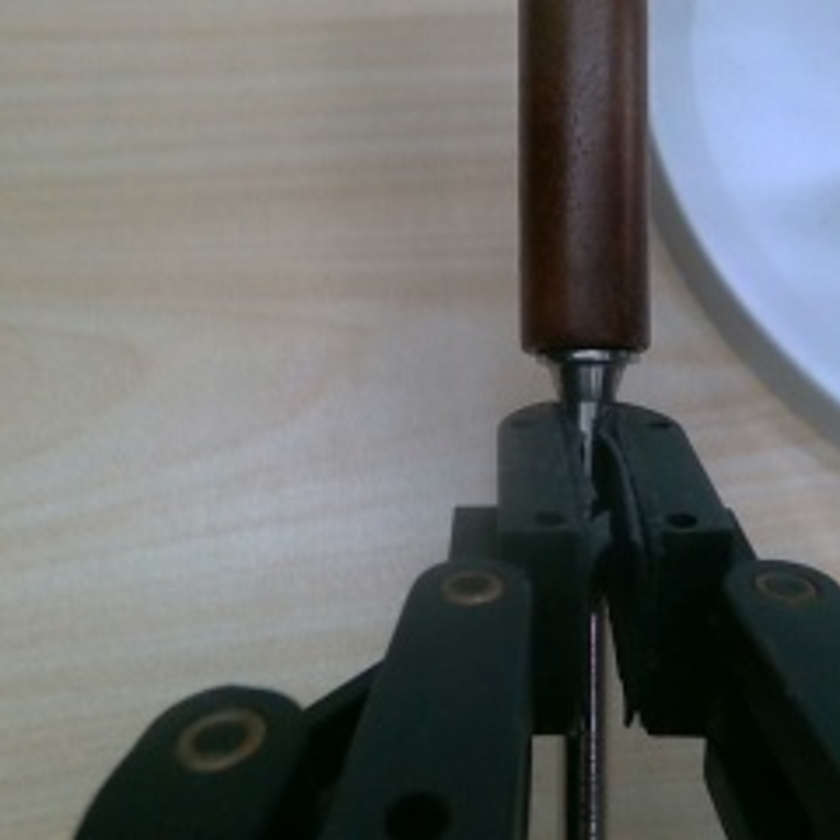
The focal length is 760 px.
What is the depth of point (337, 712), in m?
0.07
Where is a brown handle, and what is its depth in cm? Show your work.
Pixel: (586, 288)
Edges: (523, 176), (645, 176)
Size in the image = 645 - 523 = 122 px
True size ≈ 1.6 cm
Depth = focal length × true size / size in the image = 760 × 1.6 / 122 = 10.0 cm
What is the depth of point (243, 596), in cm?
13.9
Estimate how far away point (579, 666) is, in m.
0.08
